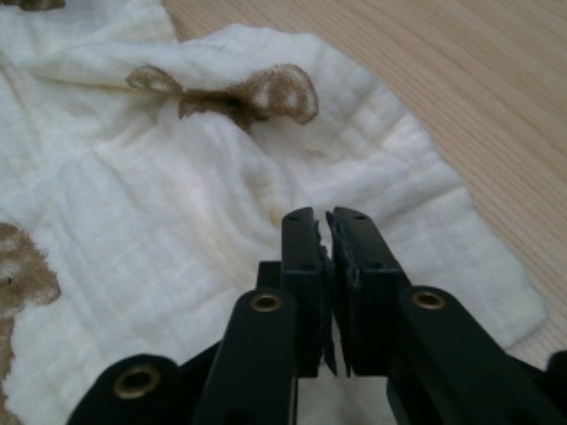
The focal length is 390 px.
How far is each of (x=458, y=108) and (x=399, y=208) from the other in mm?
64

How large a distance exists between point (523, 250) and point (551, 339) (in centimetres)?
2.9

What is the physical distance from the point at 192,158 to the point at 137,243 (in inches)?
1.34

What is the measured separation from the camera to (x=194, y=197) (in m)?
0.126

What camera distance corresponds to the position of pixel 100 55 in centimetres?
14.2

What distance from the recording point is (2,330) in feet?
0.402

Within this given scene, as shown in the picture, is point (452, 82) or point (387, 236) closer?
point (387, 236)

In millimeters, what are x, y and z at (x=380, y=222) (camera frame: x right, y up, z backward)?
(30, -3, -119)

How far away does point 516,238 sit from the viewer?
0.434 ft

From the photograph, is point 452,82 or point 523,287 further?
point 452,82

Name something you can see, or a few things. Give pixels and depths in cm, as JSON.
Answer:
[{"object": "cloth", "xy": [135, 197], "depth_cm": 12.8}, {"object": "table", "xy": [537, 115], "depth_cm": 15.4}]

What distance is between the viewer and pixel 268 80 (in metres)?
0.134

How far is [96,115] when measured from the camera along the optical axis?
14.9 cm

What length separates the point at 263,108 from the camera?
13.4 cm

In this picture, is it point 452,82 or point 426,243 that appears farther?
point 452,82

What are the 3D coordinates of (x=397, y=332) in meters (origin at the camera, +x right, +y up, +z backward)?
(0.021, -0.021, -0.069)

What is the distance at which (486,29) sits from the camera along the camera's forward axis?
0.176 metres

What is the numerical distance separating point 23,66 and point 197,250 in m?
0.115
